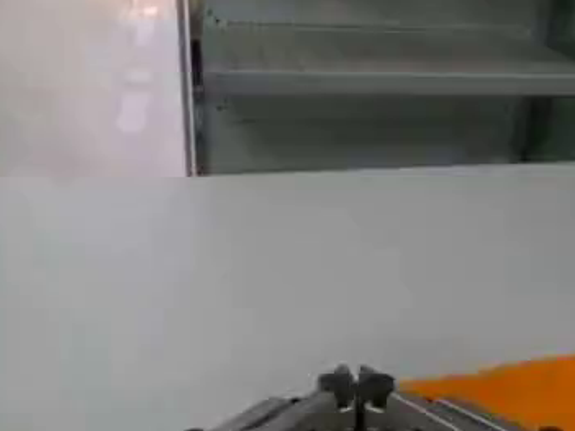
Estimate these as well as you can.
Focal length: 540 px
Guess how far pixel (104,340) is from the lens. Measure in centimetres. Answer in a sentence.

The range from the camera to pixel (104,340) is 27 cm.

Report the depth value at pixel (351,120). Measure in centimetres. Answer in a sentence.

The camera sees pixel (351,120) at a depth of 139 cm.

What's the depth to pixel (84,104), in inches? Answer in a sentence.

The distance between the lens and pixel (84,104) is 59 in.

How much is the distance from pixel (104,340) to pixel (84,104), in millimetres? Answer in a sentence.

As the crow flies, pixel (104,340) to pixel (84,104) is 1364 mm.

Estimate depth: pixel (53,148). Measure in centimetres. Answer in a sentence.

Along the camera's viewing axis, pixel (53,148) is 156 cm out.

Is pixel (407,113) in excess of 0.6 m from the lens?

Yes.

